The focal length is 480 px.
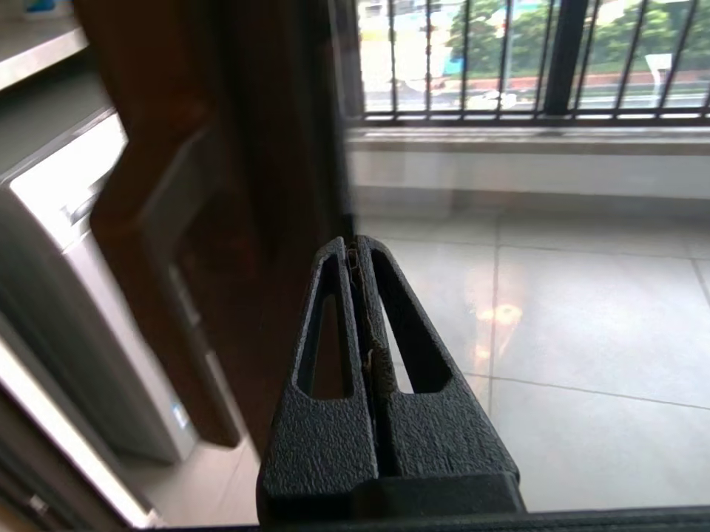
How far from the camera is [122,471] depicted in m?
0.94

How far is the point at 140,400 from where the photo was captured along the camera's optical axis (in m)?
0.98

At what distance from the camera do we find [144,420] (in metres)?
1.03

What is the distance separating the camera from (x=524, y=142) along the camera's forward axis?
5.674 feet

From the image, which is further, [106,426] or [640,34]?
[640,34]

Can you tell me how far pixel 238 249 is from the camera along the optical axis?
0.18 m

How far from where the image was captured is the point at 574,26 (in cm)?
159.6

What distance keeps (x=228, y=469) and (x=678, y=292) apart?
1.40 m

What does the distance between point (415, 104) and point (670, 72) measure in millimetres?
827

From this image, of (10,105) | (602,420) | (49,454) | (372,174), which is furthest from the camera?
(372,174)

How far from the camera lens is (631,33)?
5.167 feet

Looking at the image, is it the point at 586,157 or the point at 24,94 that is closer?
the point at 24,94

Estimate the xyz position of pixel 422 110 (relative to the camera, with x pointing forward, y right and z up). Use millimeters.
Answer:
(1888, 256, 607)

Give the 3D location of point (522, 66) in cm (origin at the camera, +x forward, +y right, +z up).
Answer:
(171.0, 57.7, 69.5)

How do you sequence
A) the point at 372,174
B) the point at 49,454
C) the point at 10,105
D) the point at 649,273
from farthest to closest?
the point at 372,174, the point at 649,273, the point at 10,105, the point at 49,454

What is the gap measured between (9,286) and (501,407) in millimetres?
1161

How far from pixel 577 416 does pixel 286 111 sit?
4.218 ft

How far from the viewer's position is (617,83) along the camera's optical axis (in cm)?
167.6

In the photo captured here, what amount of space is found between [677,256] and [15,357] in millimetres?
1826

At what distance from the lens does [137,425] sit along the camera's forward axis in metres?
1.06

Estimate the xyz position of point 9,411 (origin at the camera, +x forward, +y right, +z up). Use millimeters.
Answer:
(667, -525, -222)

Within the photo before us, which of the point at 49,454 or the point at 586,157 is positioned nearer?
the point at 49,454

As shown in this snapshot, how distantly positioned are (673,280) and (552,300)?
1.218 feet
